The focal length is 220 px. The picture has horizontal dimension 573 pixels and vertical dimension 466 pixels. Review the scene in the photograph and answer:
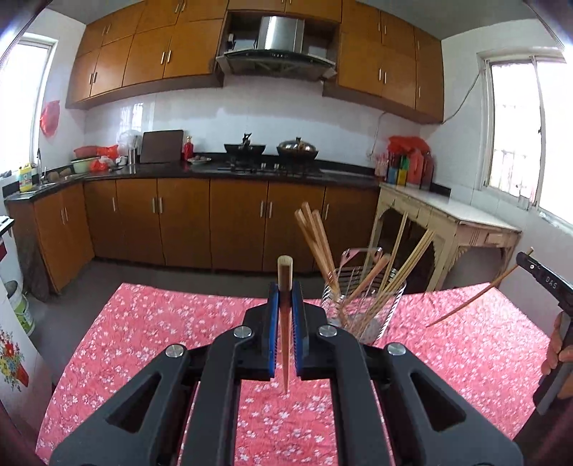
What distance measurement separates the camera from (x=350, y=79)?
4.303 ft

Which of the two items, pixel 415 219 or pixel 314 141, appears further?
pixel 314 141

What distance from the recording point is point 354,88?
4.414ft

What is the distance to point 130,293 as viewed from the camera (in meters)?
0.393

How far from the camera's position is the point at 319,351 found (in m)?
0.071

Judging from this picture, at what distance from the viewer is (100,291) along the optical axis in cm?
108.6

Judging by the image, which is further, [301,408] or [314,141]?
[314,141]

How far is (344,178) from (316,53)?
122.4 cm

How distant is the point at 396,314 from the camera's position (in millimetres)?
446

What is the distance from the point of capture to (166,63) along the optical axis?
3.611 feet

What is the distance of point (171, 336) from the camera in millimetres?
325

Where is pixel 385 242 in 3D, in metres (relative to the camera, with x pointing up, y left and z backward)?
(-0.062, -0.660, -1.363)

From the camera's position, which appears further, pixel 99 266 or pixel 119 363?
pixel 99 266

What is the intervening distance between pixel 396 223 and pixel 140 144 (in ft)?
7.495

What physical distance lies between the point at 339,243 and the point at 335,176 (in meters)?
0.512

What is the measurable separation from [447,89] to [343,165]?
136.9cm

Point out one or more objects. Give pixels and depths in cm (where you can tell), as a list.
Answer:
- pink floral cloth [150, 330]: 32.3 cm
- tapered brown wooden chopstick [284, 322]

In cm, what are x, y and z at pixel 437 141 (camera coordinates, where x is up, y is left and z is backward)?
(87.9, -145.6, -163.1)
